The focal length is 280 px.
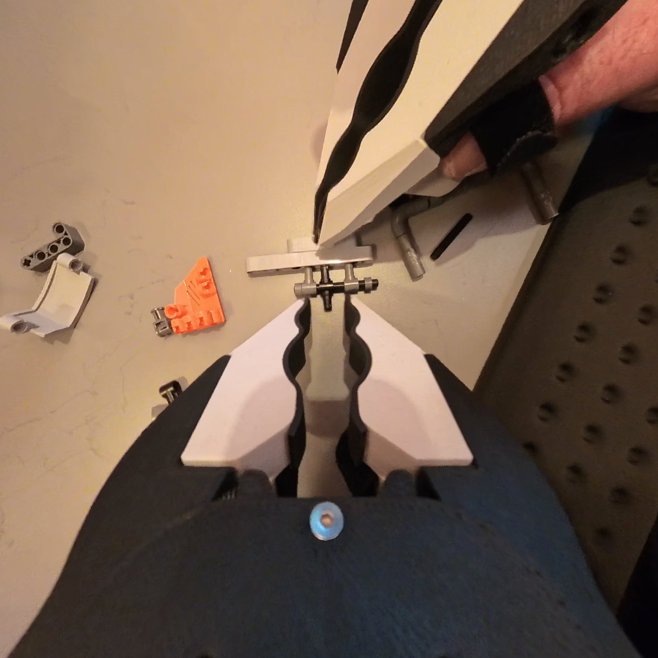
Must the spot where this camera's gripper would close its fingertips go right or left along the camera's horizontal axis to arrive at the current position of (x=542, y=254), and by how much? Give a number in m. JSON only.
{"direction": "right", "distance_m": 0.119}

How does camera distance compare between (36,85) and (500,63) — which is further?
(36,85)

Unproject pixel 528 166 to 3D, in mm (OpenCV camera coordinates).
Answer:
(111, -90, 153)

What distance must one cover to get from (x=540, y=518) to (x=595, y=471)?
0.404 feet

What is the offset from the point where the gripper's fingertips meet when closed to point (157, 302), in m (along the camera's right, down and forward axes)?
(-0.099, 0.000, 0.007)

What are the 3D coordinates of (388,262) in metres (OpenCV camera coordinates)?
(0.034, -0.038, 0.158)

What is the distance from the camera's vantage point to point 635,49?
7.9 centimetres

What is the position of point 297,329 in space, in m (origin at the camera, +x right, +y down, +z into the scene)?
(-0.012, 0.000, 0.106)

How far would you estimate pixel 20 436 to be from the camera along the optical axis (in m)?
0.16

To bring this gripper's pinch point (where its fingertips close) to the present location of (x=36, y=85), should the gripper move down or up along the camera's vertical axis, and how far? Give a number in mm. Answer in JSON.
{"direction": "up", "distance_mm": 128}

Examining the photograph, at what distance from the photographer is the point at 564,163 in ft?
0.52

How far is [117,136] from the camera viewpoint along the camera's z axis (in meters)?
0.16

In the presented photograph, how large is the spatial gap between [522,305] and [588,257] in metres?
0.04

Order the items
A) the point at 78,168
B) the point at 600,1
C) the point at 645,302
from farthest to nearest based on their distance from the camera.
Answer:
the point at 78,168
the point at 645,302
the point at 600,1

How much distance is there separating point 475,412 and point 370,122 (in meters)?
0.12

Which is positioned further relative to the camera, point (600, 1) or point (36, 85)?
point (36, 85)

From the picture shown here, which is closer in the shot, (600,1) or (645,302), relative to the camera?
(600,1)

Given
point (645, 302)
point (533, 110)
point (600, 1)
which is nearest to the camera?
point (600, 1)

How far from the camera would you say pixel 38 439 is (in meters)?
0.16

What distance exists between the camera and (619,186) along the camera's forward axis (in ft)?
0.46

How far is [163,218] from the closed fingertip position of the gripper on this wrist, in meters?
0.11

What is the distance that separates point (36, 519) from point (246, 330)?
159 mm

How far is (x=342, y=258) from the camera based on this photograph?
15.4 cm

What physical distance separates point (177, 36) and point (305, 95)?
0.08 metres

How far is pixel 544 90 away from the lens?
0.279ft

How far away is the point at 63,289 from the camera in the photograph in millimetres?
157

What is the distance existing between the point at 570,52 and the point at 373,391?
0.10 metres
